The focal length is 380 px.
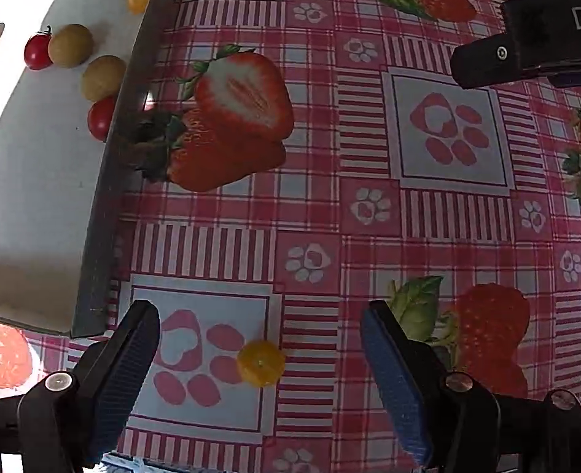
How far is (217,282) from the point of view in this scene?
168 millimetres

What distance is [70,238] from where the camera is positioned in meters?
0.17

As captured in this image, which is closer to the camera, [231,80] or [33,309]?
[33,309]

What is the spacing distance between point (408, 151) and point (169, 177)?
12.1 cm

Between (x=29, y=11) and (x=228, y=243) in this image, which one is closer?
(x=228, y=243)

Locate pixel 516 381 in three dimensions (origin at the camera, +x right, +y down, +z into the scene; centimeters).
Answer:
(11.8, 7.7, 16.2)

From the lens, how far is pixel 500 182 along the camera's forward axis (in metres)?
0.18

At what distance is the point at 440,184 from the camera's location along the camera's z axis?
0.18 metres

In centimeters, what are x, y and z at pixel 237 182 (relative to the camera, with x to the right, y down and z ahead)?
(-2.5, -2.6, 17.8)

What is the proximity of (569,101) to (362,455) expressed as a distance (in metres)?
0.26

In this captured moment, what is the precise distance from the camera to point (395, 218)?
0.583 ft

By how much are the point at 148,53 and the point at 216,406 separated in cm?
17.8

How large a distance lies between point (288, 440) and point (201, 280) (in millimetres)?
82

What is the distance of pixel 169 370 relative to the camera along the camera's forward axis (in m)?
0.16

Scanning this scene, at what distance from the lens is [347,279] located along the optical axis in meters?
0.17

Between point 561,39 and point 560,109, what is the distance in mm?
176

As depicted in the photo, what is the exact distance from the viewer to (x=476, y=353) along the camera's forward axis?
16.5cm

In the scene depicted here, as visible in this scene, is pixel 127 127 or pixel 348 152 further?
pixel 348 152

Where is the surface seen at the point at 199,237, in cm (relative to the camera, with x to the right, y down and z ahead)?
(-4.2, 0.1, 17.2)

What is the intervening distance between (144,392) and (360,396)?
0.10 metres

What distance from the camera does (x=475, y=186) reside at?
18.3 cm
